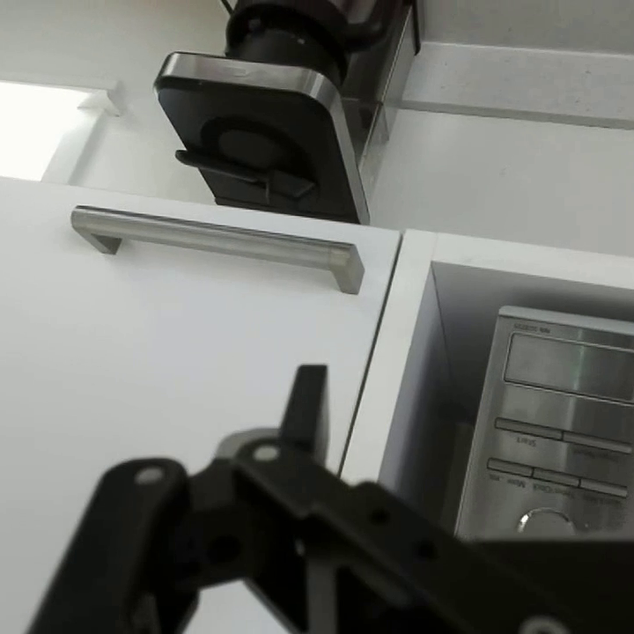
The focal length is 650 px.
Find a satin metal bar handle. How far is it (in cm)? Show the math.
Pixel: (104, 225)
Endpoints: (71, 223), (363, 270)
Size in pixels = √((363 - 71)² + (270 - 223)²) = 296 px
Physical size ≈ 17.1 cm
Distance from the camera = focal length × physical size / size in pixels = 650 × 17.1 / 296 = 37.6 cm
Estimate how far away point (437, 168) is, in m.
0.826
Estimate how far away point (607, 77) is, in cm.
81.6
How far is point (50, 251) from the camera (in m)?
0.407
